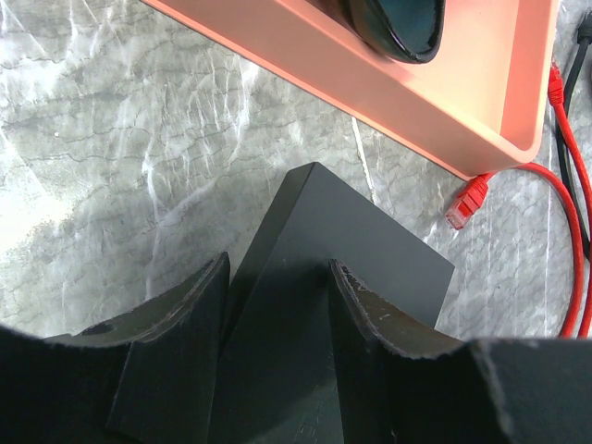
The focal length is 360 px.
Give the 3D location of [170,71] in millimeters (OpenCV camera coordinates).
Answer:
(-51, -63, 148)

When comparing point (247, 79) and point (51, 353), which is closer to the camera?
point (51, 353)

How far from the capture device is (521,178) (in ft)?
0.880

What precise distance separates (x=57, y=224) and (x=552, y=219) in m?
0.333

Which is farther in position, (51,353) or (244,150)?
(244,150)

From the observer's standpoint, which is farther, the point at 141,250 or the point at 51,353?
the point at 141,250

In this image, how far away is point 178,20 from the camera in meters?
0.150

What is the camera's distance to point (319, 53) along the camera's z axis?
153 millimetres

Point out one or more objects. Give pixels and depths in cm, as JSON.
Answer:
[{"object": "orange tray", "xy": [370, 92], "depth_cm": 17.2}]

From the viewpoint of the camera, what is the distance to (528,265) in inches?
10.58

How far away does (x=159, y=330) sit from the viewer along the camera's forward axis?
0.252ft

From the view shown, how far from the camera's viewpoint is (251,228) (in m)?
0.163

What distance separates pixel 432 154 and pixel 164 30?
15.8 cm

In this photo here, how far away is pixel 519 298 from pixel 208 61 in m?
0.259

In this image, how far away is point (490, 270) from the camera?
0.246m

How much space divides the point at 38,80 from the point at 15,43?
1.3 cm

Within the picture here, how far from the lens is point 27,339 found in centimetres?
4.0

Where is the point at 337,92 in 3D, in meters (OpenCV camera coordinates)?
(0.021, -0.065, 0.179)
